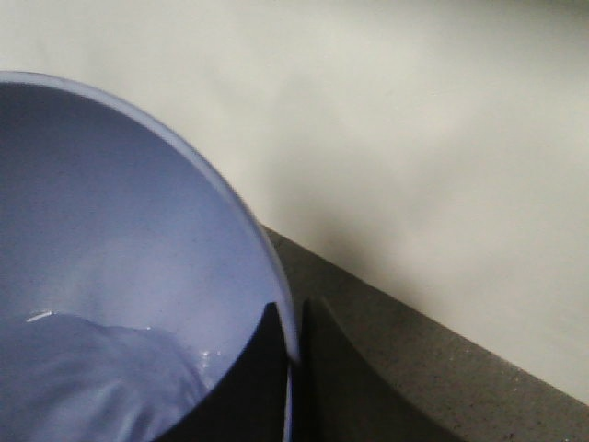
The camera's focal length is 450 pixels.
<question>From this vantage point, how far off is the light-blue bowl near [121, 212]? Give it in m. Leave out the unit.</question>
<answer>0.151</answer>
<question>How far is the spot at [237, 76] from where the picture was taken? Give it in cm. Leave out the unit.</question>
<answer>36.1</answer>
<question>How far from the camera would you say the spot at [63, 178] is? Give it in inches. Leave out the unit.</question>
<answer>5.7</answer>
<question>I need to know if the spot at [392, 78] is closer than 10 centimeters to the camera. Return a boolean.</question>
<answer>false</answer>
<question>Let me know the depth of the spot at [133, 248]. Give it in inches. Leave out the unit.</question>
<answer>6.1</answer>
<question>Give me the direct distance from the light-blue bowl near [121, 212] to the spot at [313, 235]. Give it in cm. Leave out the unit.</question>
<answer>29.0</answer>
